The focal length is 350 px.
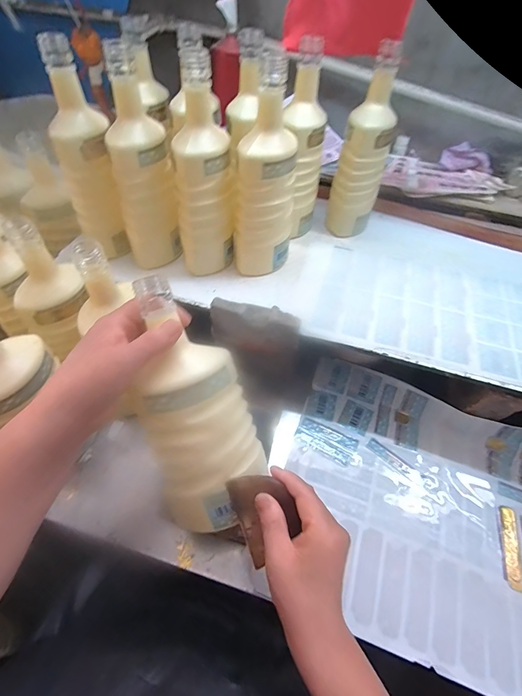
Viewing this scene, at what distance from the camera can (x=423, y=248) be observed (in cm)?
58.8

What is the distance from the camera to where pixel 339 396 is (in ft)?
1.803

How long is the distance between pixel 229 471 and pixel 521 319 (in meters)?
0.457

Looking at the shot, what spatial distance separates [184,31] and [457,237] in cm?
52.5

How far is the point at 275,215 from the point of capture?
1.542ft

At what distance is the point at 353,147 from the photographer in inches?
20.11

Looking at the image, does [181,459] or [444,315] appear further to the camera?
[444,315]

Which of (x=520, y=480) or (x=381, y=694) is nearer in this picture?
(x=381, y=694)

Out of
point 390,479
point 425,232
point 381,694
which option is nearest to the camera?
point 381,694

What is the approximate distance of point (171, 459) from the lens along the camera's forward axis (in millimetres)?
320

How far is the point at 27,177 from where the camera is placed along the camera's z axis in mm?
571

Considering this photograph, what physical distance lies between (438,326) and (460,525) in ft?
0.841

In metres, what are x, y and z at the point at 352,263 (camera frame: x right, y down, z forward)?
(0.150, -0.137, 0.566)

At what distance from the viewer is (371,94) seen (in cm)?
48.8

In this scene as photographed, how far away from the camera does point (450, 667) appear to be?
354 millimetres

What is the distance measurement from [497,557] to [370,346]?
11.64 inches

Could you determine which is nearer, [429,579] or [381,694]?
[381,694]

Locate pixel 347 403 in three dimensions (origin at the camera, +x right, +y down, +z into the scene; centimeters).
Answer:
(13.5, 8.7, 54.1)

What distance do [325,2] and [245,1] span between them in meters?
0.445

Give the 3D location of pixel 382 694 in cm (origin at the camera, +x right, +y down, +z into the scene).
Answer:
(9.4, 26.8, 26.9)

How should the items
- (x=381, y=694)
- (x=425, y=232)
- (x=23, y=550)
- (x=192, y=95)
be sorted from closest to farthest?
(x=381, y=694) < (x=23, y=550) < (x=192, y=95) < (x=425, y=232)

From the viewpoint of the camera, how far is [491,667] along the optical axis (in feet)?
1.180

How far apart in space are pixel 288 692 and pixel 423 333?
1.375 ft
